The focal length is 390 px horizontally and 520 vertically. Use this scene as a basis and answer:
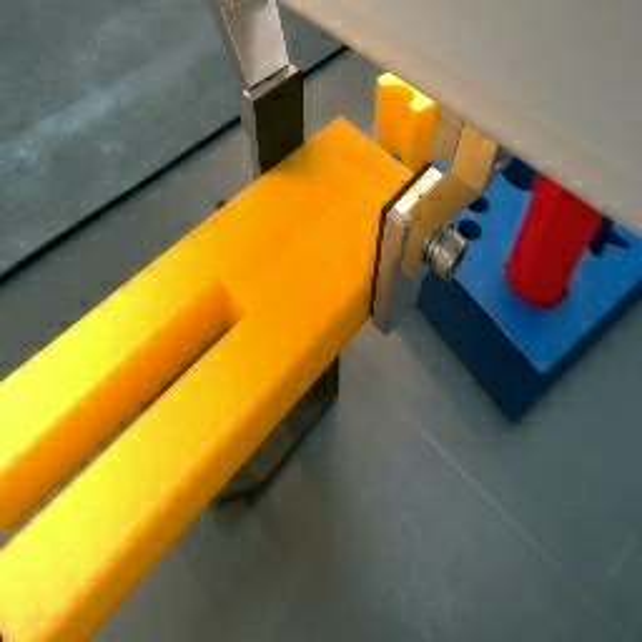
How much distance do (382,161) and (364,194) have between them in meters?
0.017

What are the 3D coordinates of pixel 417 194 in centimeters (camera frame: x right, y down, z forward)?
(3.0, -2.8, 11.3)

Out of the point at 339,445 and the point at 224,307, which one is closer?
the point at 224,307

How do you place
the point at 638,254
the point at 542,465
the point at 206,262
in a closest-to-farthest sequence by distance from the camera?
the point at 206,262 → the point at 542,465 → the point at 638,254

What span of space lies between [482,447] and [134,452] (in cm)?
24.0

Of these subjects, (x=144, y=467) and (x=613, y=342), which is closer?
(x=144, y=467)

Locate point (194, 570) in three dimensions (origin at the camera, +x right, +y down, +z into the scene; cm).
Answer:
(-7.4, 11.7, 24.2)

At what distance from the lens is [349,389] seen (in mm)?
299

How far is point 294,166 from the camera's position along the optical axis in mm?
153

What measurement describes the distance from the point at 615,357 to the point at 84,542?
14.14 inches

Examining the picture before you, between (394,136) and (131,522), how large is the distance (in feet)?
1.042

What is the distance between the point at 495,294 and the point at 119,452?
9.81 inches

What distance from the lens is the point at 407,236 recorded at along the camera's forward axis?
111mm

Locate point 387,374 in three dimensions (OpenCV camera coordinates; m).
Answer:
(0.057, 0.031, 0.303)

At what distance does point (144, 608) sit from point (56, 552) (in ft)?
0.558

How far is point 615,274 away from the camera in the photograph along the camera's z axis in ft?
0.909

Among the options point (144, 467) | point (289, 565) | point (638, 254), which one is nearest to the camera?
point (144, 467)

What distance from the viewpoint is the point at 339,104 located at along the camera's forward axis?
49.4 centimetres

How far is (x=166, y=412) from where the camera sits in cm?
10.9

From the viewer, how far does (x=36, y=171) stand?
0.376 meters

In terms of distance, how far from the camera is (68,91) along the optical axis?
393mm

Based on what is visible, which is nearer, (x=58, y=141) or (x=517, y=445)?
(x=517, y=445)

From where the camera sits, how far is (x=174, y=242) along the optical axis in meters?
0.384
